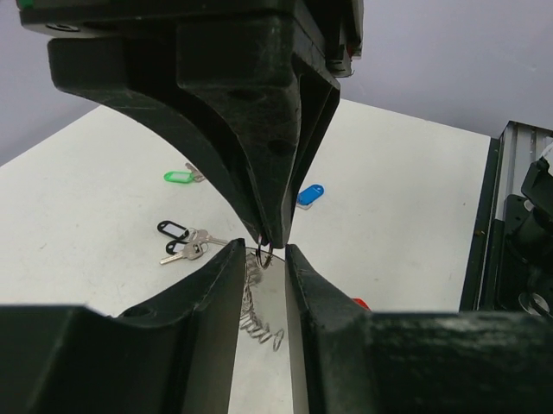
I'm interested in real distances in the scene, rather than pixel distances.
The direct distance between the spot at pixel (x=538, y=29) and the spot at pixel (x=75, y=204) works out to 74.3 cm.
The nearer to the camera, of the spot at pixel (x=538, y=29) and the spot at pixel (x=504, y=297), is the spot at pixel (x=504, y=297).
From the viewpoint of this photo, the spot at pixel (x=83, y=153) is 57.3 cm away.
The estimated depth of the spot at pixel (x=482, y=257) from the camera is 42.9 cm.
The distance from the spot at pixel (x=504, y=297) to the spot at pixel (x=482, y=257) is 6.1 cm.
From where the picture was taken, the spot at pixel (x=75, y=204) is about 49.5 cm away.
